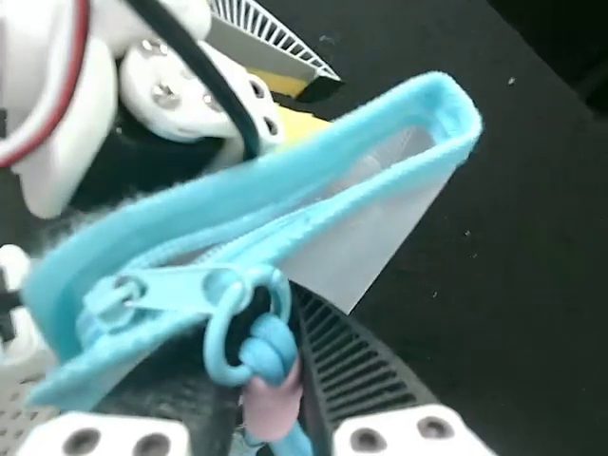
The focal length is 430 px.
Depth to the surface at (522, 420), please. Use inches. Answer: Its depth is about 11.1 inches.
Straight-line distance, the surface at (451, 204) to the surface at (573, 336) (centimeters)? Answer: It comes to 12.7 centimeters.
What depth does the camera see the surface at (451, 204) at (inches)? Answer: It's 13.0 inches away.
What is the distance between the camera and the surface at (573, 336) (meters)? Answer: It's 0.308 meters away.
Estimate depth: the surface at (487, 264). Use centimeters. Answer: Approximately 31.7 centimeters.
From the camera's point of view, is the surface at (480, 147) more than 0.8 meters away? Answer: no
